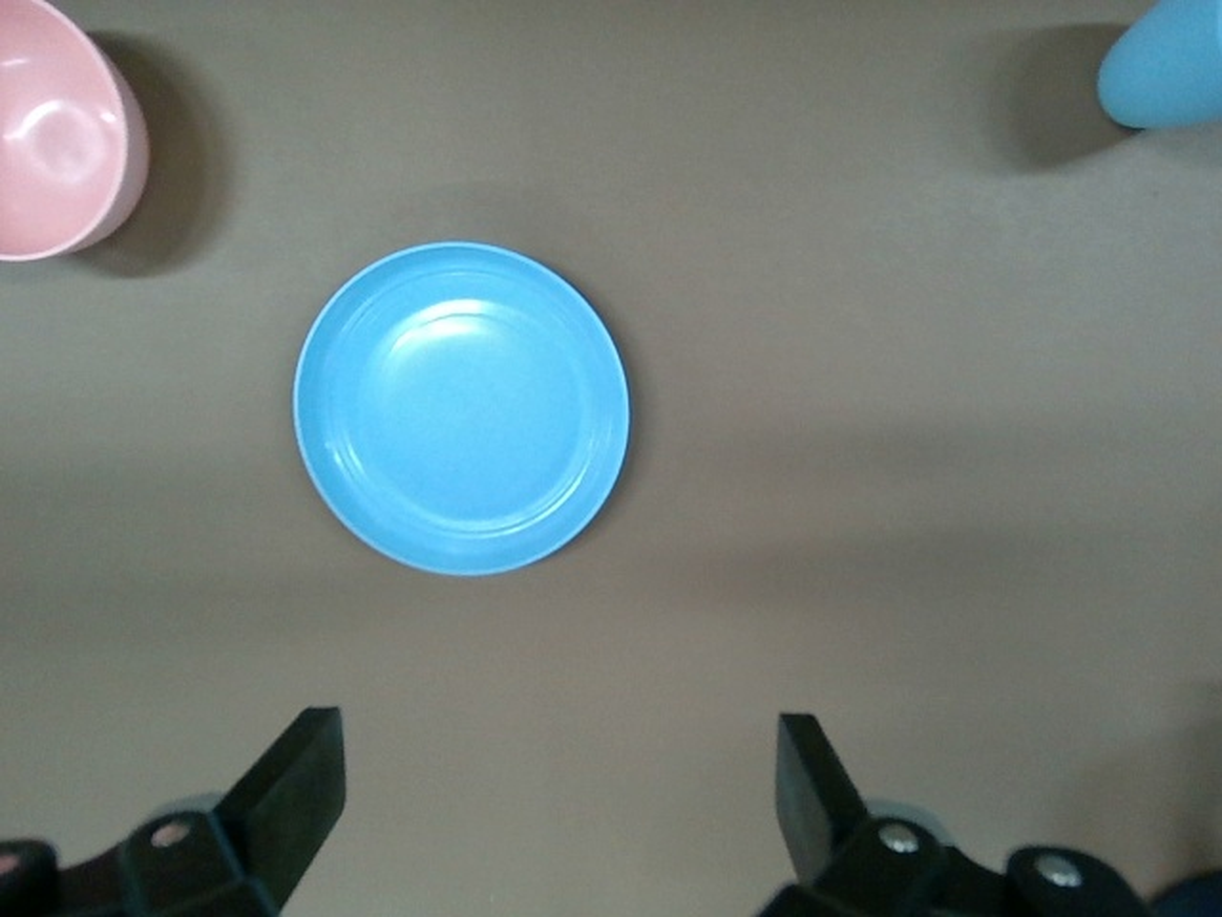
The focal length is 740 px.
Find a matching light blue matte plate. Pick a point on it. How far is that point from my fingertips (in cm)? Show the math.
Where the fingertips would meet: pixel (567, 730), depth: about 16.4 cm
Matching light blue matte plate: pixel (463, 407), depth: about 45.6 cm
Ahead = object depth - fingertip depth = 45.6 - 16.4 = 29.2 cm
Right of the fingertips: about -8.3 cm
Down from the fingertips: about -9.3 cm
Straight-line distance = sqrt(ahead^2 + right^2 + down^2) = sqrt(29.2^2 + (-8.3)^2 + (-9.3)^2) = 31.7 cm
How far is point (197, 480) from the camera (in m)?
0.471
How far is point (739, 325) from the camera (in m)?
0.452
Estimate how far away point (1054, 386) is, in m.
0.459
